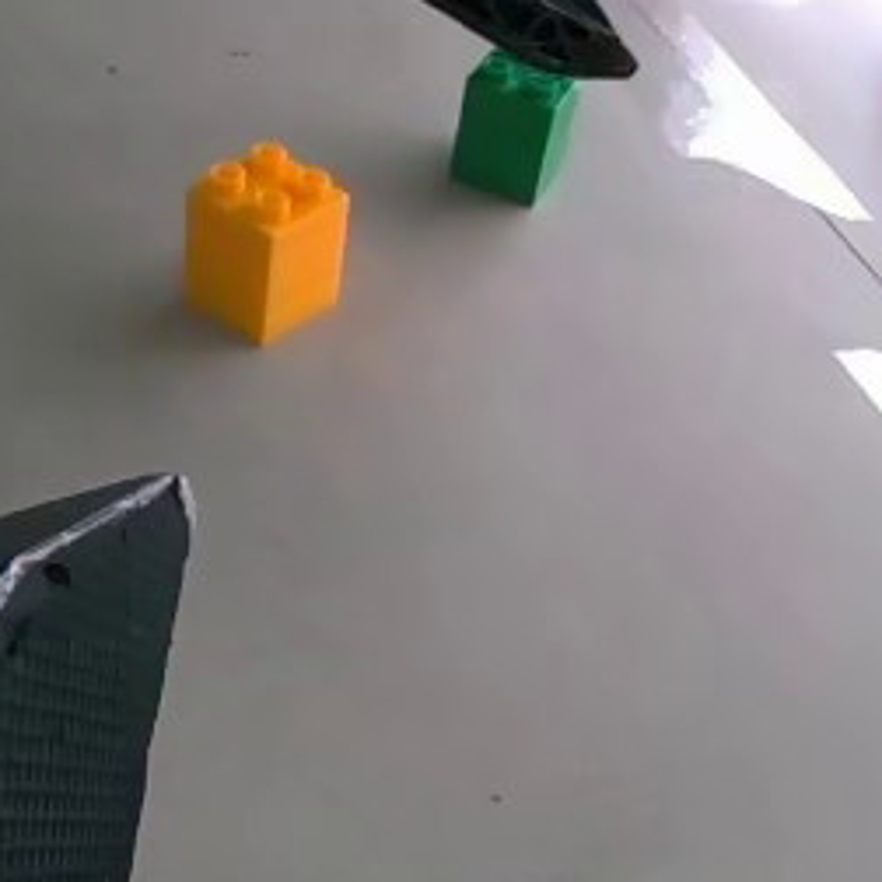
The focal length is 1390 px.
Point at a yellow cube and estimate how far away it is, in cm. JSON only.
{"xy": [267, 218], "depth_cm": 35.0}
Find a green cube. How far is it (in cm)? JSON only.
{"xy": [516, 124], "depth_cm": 43.4}
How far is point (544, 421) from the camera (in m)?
0.37
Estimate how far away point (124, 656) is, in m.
0.09
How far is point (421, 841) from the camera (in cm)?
26.9
